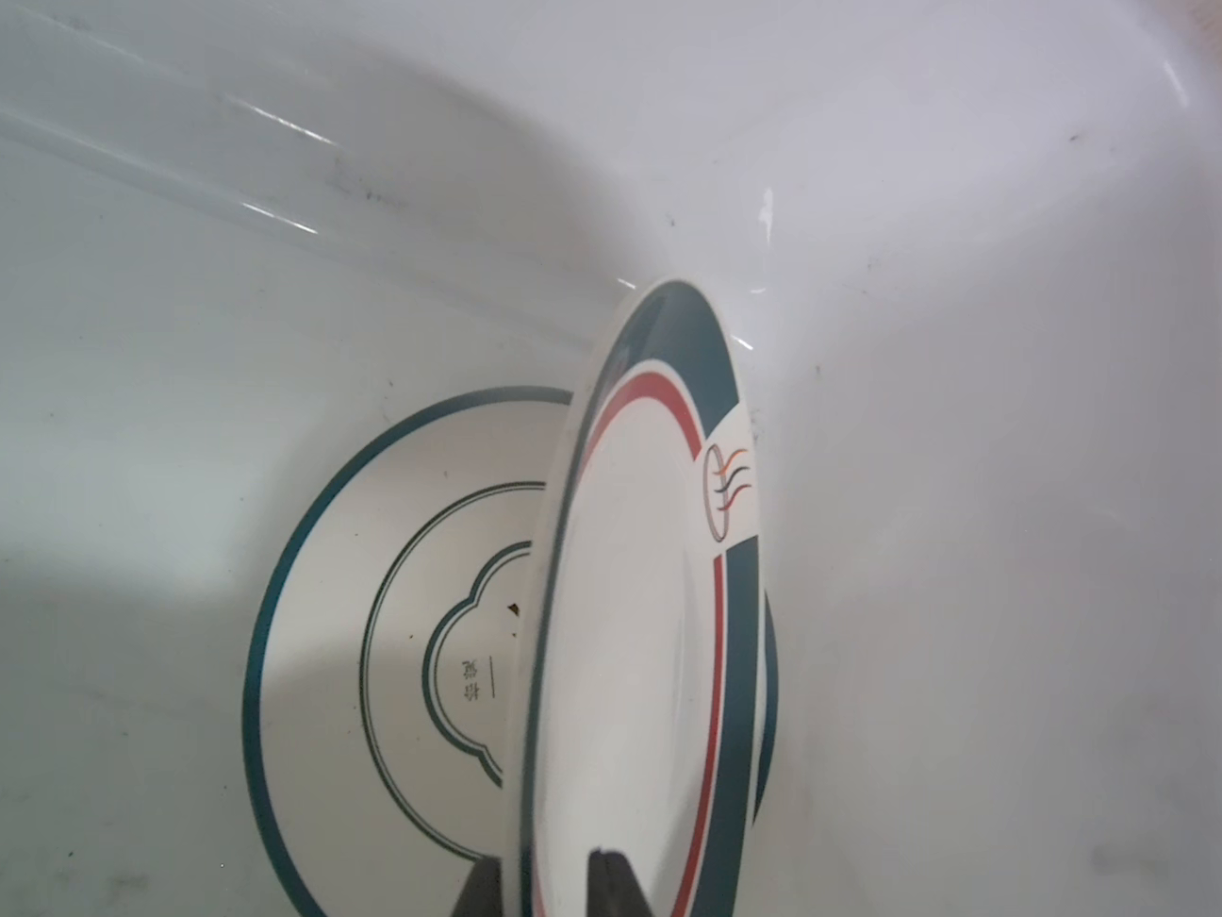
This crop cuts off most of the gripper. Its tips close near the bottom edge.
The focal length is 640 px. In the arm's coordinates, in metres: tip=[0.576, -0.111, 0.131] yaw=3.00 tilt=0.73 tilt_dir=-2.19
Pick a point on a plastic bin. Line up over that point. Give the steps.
Plastic bin: at (935, 411)
Spot straight below the gripper: (549, 895)
Gap right in the picture ≈ 0.152 m
Gap up in the picture ≈ 0.102 m
Picture right, in the arm's axes = (cos(yaw), sin(yaw)) = (cos(3.00), sin(3.00)) = (-0.990, 0.141)
Picture up, in the arm's axes = (-sin(yaw), cos(yaw)) = (-0.141, -0.990)
Move = gap right * picture right + gap up * picture up = 0.152 * (-0.990, 0.141) + 0.102 * (-0.141, -0.990) = (-0.165, -0.080) m
Target = tip + move = (0.576, -0.111) + (-0.165, -0.080) = (0.411, -0.191) m
Length of the move = sqrt((-0.165)^2 + (-0.080)^2) = 0.183 m
Lined up before the move (within 0.02 m)? 0.183 >= 0.02, so no
